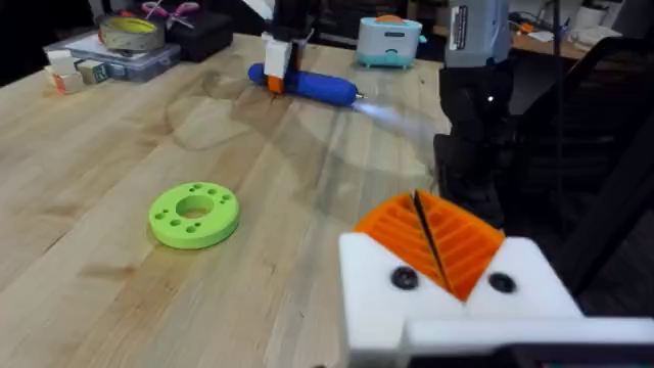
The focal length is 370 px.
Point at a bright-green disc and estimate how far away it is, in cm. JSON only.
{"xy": [194, 211], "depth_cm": 40.3}
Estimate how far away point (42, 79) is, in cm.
63.4
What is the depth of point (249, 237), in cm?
38.2
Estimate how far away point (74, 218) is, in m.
0.38
